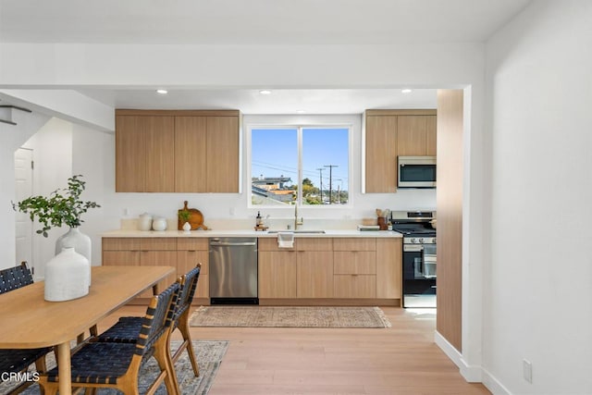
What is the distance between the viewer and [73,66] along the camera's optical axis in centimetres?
270

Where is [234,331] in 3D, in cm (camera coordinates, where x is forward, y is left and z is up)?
(364, 61, -133)

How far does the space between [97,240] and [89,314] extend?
142 inches

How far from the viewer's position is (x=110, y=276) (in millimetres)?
2658

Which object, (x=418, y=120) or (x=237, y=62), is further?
(x=418, y=120)

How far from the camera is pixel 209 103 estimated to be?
173 inches

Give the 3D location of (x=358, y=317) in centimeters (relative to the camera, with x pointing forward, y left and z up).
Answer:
(403, -69, -133)

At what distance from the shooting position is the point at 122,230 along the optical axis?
488cm

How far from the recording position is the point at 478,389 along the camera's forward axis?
2.56m

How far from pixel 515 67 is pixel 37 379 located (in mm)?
3194

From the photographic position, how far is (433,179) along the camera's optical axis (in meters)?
4.72

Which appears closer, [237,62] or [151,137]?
[237,62]

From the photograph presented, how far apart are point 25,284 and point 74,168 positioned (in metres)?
2.86

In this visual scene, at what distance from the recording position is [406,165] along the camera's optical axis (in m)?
4.71

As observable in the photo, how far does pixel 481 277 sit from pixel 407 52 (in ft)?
5.72

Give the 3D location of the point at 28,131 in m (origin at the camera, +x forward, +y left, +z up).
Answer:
(4.20, 3.08, 0.75)

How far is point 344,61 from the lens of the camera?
8.96ft

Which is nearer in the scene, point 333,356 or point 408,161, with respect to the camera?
point 333,356

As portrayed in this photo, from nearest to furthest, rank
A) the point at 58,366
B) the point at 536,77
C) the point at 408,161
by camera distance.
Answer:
the point at 58,366
the point at 536,77
the point at 408,161

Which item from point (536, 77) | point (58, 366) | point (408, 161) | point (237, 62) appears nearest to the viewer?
point (58, 366)

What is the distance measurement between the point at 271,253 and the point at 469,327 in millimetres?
2367

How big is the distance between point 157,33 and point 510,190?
8.42ft

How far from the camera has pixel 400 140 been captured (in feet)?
15.6
